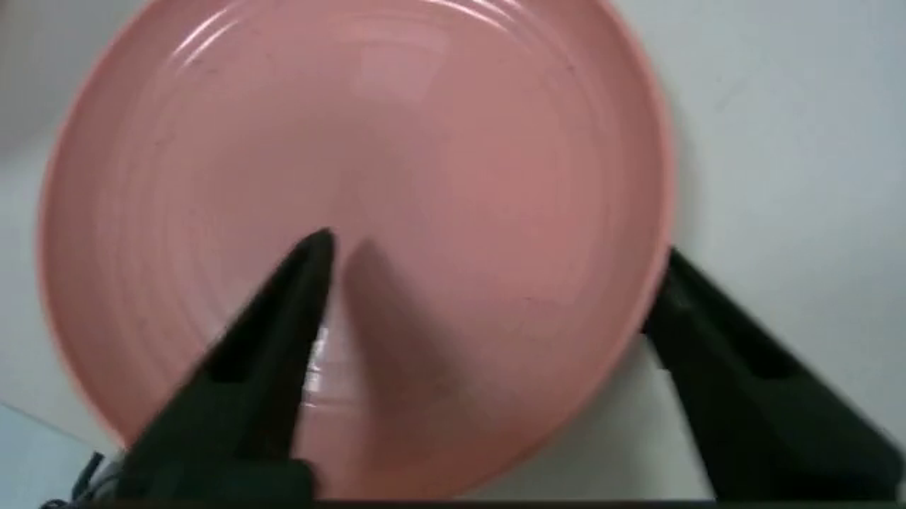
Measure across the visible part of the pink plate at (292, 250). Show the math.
Physical size ≈ 16.8 cm
Edge pixels: (38, 250), (666, 250)
Apparent size = 666 - 38 = 628 px
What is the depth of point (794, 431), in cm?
7.3
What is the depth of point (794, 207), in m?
0.12
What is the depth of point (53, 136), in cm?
16.2
